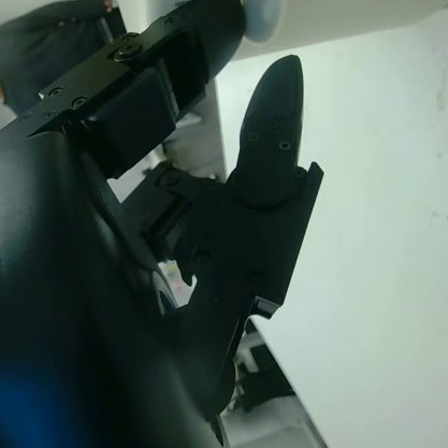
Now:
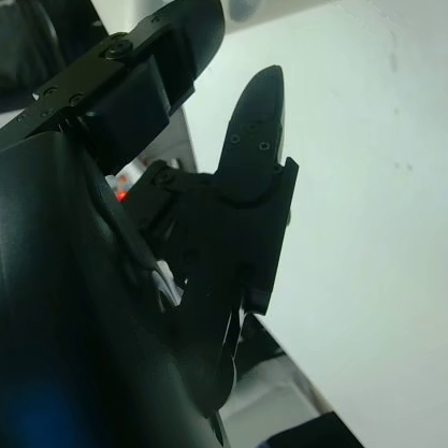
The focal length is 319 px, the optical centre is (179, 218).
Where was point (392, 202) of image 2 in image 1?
[426, 253]
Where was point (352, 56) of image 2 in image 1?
[396, 90]
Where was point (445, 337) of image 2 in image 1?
out of view
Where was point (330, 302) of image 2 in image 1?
[348, 350]
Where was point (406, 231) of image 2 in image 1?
[439, 288]
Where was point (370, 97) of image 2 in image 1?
[411, 135]
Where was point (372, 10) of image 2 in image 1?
[420, 43]
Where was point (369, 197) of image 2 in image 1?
[401, 243]
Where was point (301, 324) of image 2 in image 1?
[316, 368]
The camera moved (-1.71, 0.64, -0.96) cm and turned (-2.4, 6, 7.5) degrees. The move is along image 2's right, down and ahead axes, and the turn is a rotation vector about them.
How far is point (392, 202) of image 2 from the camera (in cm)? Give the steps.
Same point in image 1: (426, 253)
Lens distortion: small
With the camera's turn undone = (426, 253) rotated by (2.4, -6, -7.5) degrees = (378, 210)
Shift in x = 378 − 392 = -14 px
Pixels from centre = 378 − 179 = 199 px
Depth = (focal length × move right − pixels from centre × move ahead) / shift = (319 × (-1.71) − 199 × (-0.96)) / (-14) = (-545.49 − (-191.04)) / (-14) = -354.45 / (-14) = 25.3 cm
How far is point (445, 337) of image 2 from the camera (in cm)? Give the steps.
Same point in image 1: out of view, so can't triangulate
Depth by eye ≈ 26.8 cm
